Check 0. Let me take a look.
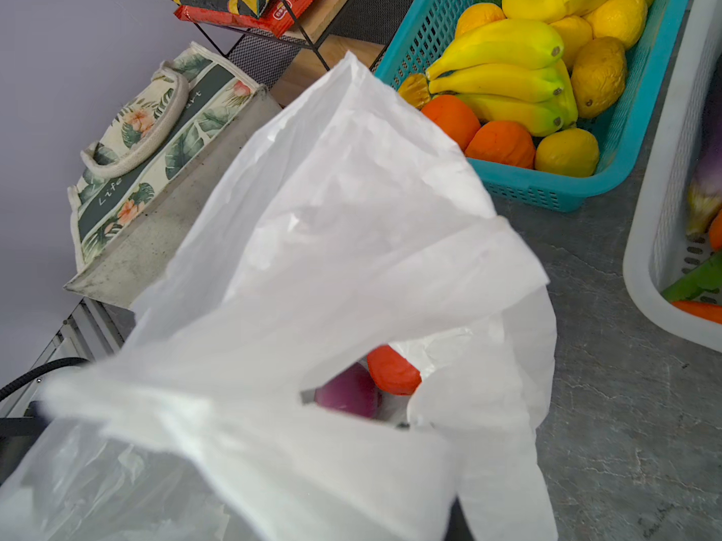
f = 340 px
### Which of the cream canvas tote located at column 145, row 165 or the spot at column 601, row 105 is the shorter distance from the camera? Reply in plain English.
Closer: the spot at column 601, row 105

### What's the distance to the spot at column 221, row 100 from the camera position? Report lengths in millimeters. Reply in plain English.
Roughly 454 mm.

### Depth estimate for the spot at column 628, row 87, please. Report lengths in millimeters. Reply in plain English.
Its depth is about 277 mm.

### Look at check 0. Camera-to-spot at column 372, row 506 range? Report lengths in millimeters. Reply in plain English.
68 mm from the camera.

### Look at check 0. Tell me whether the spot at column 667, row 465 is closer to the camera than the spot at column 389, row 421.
Yes

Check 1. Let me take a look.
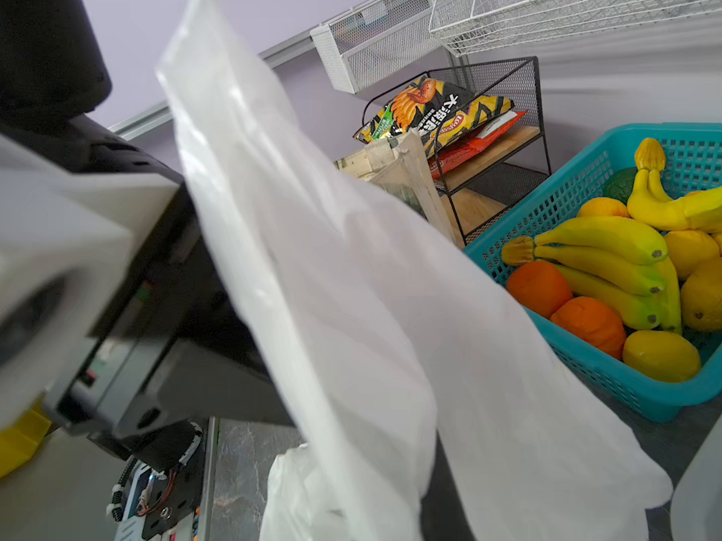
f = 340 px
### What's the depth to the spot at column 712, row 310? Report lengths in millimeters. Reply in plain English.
I'd say 269 mm.

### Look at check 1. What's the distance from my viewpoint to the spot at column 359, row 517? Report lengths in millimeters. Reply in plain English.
64 mm.

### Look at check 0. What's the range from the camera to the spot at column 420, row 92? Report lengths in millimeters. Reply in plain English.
That's 371 mm.

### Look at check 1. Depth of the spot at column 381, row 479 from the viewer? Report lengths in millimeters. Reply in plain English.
I'd say 67 mm.

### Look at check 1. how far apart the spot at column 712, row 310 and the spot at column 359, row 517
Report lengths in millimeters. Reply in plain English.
It's about 378 mm.

